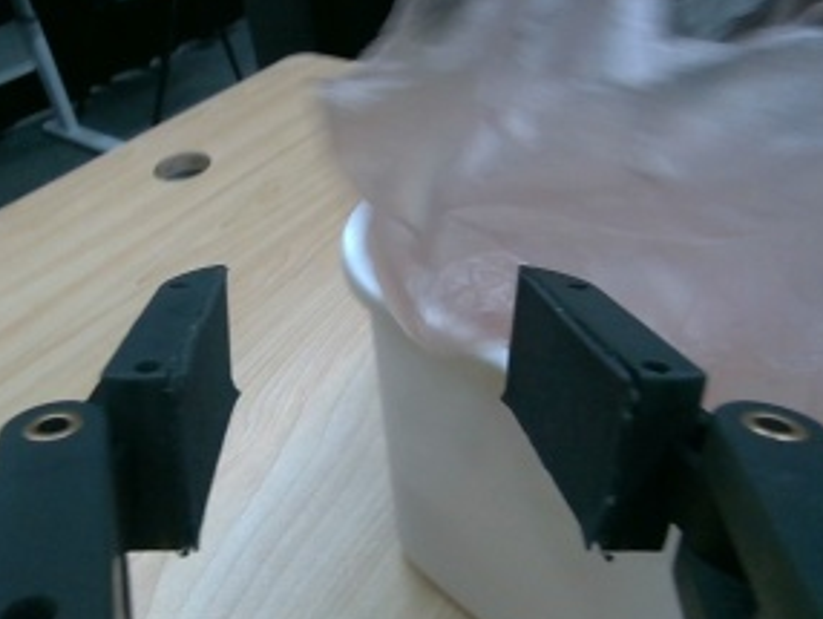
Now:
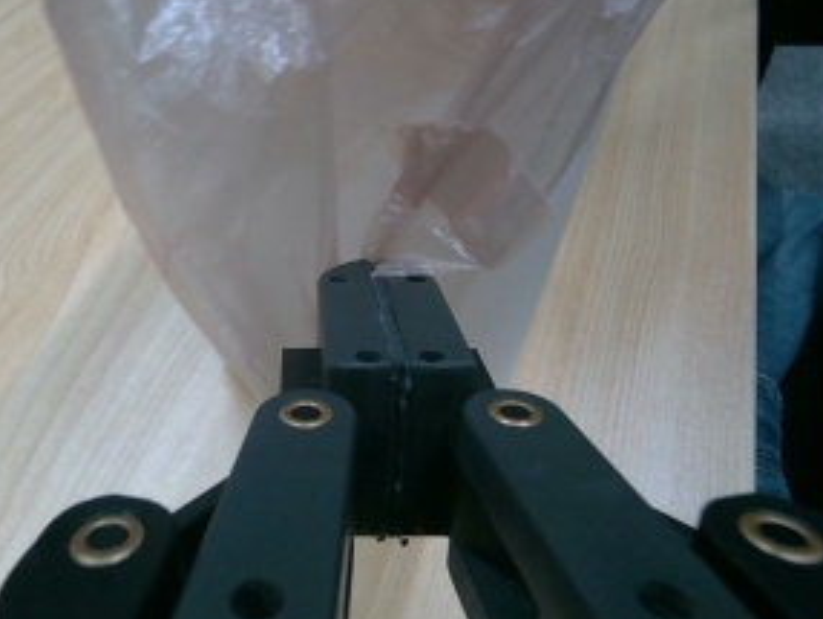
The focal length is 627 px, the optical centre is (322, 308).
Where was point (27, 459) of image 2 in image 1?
[231, 609]
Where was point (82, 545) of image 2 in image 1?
on the gripper
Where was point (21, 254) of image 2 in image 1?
[244, 409]
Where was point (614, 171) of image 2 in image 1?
hidden
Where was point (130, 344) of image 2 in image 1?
[326, 522]
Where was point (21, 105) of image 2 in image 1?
[257, 261]
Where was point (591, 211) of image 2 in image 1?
hidden
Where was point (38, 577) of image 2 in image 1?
on the gripper
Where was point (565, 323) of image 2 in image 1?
hidden
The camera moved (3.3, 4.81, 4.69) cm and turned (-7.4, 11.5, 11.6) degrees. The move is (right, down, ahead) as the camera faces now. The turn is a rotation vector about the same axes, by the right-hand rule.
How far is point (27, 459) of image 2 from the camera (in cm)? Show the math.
Match in image 1: (231, 609)
Lens distortion: small
Without the rotation = (231, 609) rotated by (7.4, -11.5, -11.6) degrees = (161, 549)
Disparity in x = 161 - 27 = 134 px
Pixels from centre = 161 - 322 = -161 px
Depth = (focal length * move right - pixels from centre * move ahead) / disparity = (627 * 3.3 - (-161) * 4.69) / 134 = (2069.1 - (-755.09)) / 134 = 2824.19 / 134 = 21.1 cm
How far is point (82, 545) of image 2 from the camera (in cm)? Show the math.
Match in image 1: it moves with the camera, so can't triangulate
Estimated depth ~ 5.9 cm
